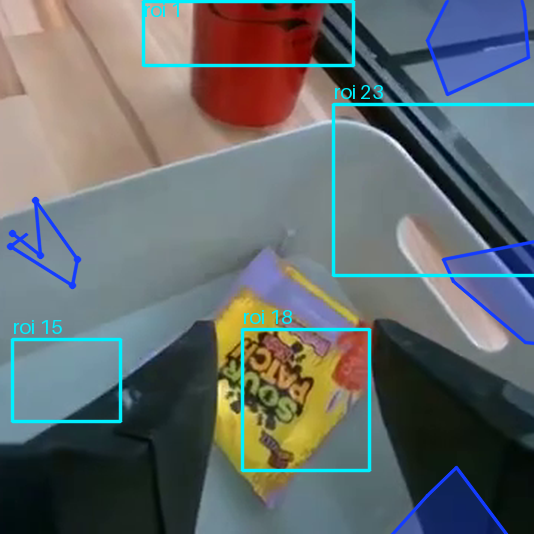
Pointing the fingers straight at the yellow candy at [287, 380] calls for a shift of 0.1 centimeters left and 5.7 centimeters down.
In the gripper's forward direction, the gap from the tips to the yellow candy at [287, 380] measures 7.1 centimeters.
